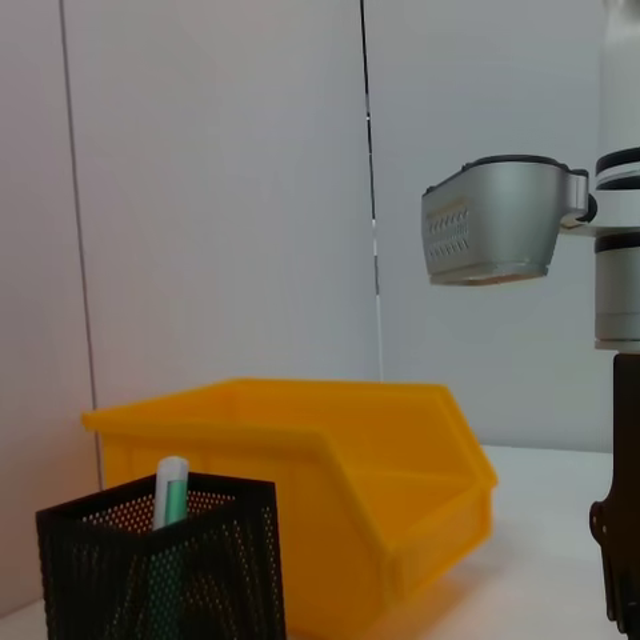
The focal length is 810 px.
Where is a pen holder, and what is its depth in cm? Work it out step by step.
Location: (162, 567)
Endpoints: (39, 548), (279, 548)
Apparent size = 279 - 39 = 240 px
Physical size: about 9.6 cm
Depth = focal length * physical size / apparent size = 810 * 9.6 / 240 = 32.4 cm
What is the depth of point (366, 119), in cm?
88.8
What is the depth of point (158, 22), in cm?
61.7
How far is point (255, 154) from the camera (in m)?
0.718
